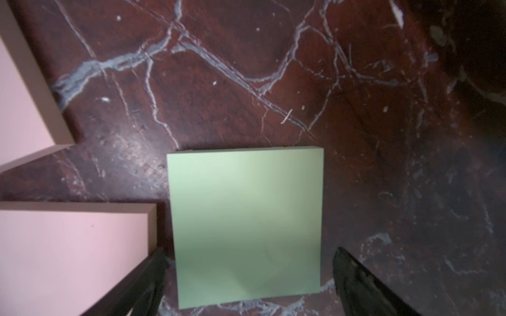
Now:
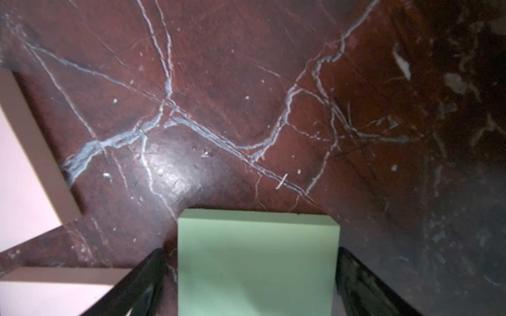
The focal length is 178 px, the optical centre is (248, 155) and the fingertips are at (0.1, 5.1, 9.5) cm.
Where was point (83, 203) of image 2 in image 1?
[77, 130]
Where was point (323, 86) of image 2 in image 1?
[328, 25]
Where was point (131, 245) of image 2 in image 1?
[131, 178]
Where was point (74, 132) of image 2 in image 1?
[69, 49]
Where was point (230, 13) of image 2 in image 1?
out of view
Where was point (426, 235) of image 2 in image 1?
[408, 172]
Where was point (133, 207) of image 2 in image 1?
[135, 136]
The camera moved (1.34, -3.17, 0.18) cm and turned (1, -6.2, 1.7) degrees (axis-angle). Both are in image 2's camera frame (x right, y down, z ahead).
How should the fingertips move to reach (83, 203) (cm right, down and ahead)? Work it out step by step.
In image 1: (77, 130)
Lens distortion: small
Corrected for the turn = (77, 130) rotated by (-1, 6.2, -1.7) degrees = (110, 140)
Disparity in y = 140 - 203 = -63 px
Pixels from centre = 140 - 155 = -15 px
Depth = (focal length * move down - pixels from centre * move ahead) / disparity = (178 * (-3.17) - (-15) * 0.18) / (-63) = (-564.26 - (-2.7)) / (-63) = -561.56 / (-63) = 8.9 cm
Right of the camera = (x - centre x) * depth / focal length = (83 - 248) * 8.9 / 178 = -8.2 cm
Down from the camera = (y - centre y) * depth / focal length = (203 - 155) * 8.9 / 178 = 2.4 cm
From the fingertips = (right, down, depth) - fingertips = (-8.2, 2.4, 8.9) - (0.1, 5.1, 9.5) = (-8.3, -2.7, -0.6) cm
Between the fingers? no
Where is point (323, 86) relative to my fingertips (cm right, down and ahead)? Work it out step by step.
In image 1: (328, 25)
Lens distortion: small
Corrected for the turn = (328, 25) rotated by (-1, 6.2, -1.7) degrees = (347, 20)
Disparity in y = 20 - 86 = -66 px
Pixels from centre = 20 - 155 = -135 px
Depth = (focal length * move down - pixels from centre * move ahead) / disparity = (178 * (-3.17) - (-135) * 0.18) / (-66) = (-564.26 - (-24.3)) / (-66) = -539.96 / (-66) = 8.2 cm
Right of the camera ≈ 3.4 cm
Down from the camera ≈ -3.0 cm
From the fingertips = (right, down, depth) - fingertips = (3.4, -3.0, 8.2) - (0.1, 5.1, 9.5) = (3.3, -8.1, -1.3) cm
Between the fingers? no
